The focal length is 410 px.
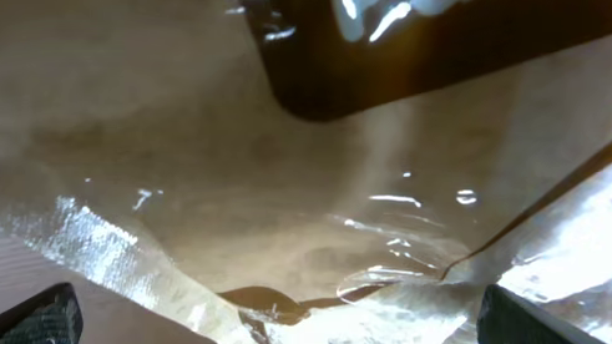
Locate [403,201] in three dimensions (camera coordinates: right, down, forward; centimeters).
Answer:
(2.3, 0.7, 10.1)

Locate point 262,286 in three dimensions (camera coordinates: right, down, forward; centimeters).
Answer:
(-1.3, 3.4, 12.1)

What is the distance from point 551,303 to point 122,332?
0.130 m

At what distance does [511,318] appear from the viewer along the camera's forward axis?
85mm

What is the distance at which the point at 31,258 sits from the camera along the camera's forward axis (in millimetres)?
106

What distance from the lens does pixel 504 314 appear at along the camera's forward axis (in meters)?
0.089

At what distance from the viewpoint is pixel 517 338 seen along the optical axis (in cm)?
8.4

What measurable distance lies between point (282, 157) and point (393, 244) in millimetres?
39

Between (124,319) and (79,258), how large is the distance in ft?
0.100

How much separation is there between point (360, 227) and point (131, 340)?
0.090 metres

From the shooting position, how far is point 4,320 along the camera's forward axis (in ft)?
0.232

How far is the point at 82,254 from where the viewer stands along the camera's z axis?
0.106 metres

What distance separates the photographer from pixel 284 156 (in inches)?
3.54

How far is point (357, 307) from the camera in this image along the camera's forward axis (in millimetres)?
124

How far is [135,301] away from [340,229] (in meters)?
0.065

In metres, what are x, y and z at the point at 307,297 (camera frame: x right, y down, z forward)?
(0.000, 0.037, 0.122)

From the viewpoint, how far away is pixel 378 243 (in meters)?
0.107
